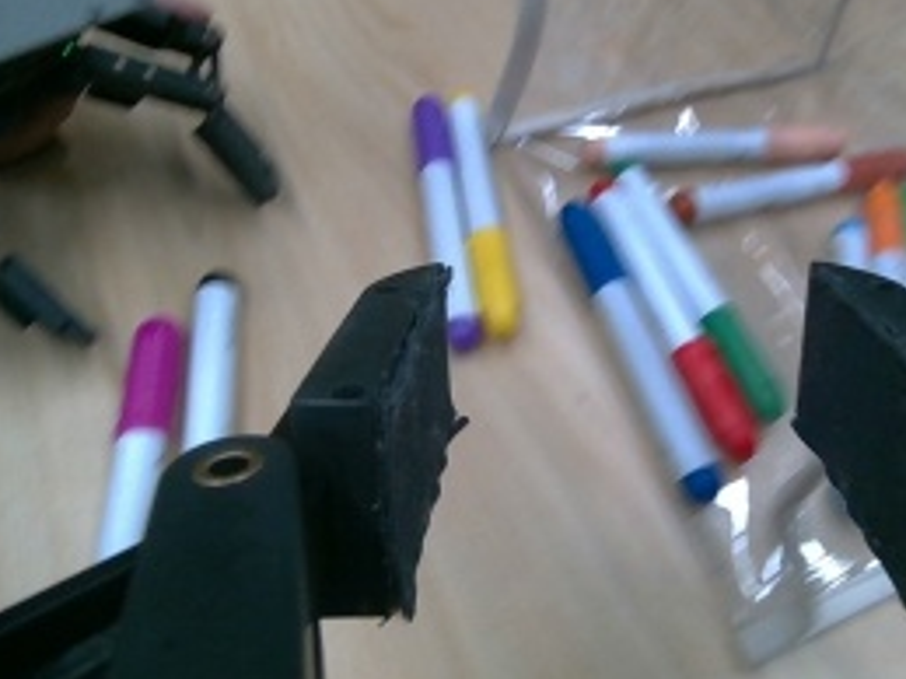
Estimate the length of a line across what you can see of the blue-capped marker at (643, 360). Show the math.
True size ~ 13.1 cm
Endpoints: (567, 208), (713, 500)
Size in the image = sqrt((713 - 567)**2 + (500 - 208)**2) = 326 px
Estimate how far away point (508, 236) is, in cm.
33.0
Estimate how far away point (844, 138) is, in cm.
37.5
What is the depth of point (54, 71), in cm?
26.5
